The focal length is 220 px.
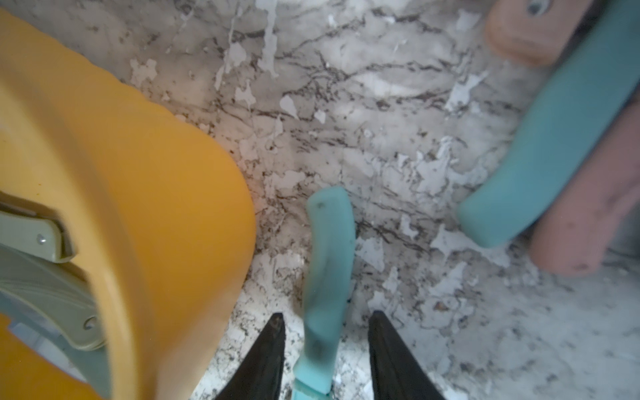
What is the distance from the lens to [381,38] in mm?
78

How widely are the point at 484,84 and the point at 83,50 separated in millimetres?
170

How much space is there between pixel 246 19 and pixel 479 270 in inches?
4.98

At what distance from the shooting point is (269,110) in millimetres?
91

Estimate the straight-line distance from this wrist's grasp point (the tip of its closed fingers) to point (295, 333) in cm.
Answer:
2.0

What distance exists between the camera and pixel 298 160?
9.2 centimetres

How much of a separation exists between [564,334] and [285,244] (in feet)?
0.36

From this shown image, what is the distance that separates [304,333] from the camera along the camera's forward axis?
9.8 cm

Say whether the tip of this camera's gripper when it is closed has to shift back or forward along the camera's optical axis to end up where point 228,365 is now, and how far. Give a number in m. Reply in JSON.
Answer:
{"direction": "forward", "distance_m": 0.025}

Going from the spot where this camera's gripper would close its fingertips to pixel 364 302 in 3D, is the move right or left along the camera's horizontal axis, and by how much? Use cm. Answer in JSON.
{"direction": "right", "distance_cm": 1.8}

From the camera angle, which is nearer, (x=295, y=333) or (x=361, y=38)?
(x=361, y=38)

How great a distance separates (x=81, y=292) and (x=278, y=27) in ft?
0.53

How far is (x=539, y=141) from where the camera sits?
0.222 ft

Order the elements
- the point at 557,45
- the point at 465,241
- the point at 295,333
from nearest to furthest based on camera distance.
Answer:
the point at 557,45 < the point at 465,241 < the point at 295,333

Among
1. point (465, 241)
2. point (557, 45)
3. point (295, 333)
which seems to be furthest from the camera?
point (295, 333)

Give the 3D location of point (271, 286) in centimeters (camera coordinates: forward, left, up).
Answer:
(10.5, 2.3, -3.8)

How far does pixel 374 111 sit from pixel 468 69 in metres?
0.03

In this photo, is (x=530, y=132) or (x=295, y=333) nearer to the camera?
(x=530, y=132)

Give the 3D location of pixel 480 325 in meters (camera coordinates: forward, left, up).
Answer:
(0.088, -0.063, -0.046)

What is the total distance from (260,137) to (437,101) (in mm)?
68

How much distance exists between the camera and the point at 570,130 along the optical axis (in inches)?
2.55

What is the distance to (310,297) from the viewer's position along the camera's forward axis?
9.1 cm

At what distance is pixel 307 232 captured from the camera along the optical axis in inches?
3.80

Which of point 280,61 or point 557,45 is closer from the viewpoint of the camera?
point 557,45

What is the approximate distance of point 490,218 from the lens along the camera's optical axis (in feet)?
0.24

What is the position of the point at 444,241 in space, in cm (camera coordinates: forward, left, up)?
(8.5, -4.7, -1.5)

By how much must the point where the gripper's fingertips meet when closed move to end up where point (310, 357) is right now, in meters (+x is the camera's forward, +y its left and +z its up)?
(0.001, 0.005, -0.013)
